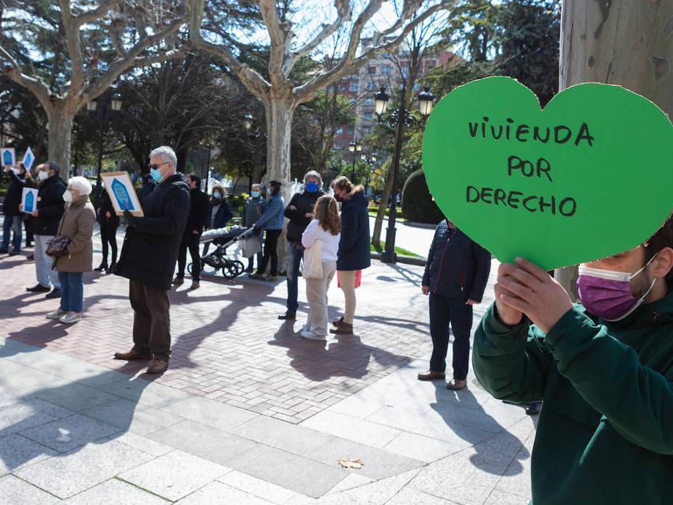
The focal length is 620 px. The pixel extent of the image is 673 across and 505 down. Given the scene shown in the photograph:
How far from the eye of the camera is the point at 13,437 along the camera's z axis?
3.97m

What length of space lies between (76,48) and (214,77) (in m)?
17.9

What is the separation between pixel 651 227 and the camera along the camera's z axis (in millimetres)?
1276

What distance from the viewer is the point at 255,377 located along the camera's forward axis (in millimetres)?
5821

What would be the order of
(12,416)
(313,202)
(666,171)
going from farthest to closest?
1. (313,202)
2. (12,416)
3. (666,171)

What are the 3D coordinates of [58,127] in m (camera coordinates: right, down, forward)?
(-8.26, -3.70, 18.22)

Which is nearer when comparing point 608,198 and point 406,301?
point 608,198

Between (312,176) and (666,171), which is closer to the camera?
(666,171)

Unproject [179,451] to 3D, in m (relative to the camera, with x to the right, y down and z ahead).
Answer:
(-1.01, 1.27, 3.95)

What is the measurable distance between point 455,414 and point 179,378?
7.98 feet

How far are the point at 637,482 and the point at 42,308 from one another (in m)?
8.24

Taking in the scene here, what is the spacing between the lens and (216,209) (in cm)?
1385

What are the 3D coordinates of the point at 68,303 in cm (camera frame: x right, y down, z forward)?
(-328, 63, 750)

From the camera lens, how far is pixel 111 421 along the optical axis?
14.4ft

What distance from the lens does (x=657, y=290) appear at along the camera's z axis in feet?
5.12

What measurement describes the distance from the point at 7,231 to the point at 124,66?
7112 mm

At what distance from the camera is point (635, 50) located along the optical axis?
244cm

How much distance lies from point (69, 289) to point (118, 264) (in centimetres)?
212

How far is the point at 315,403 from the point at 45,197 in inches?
237

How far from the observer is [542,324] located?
4.31ft

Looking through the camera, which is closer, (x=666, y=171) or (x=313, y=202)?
(x=666, y=171)

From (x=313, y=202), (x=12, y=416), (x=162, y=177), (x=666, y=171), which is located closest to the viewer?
(x=666, y=171)

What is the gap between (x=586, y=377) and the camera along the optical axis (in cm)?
125
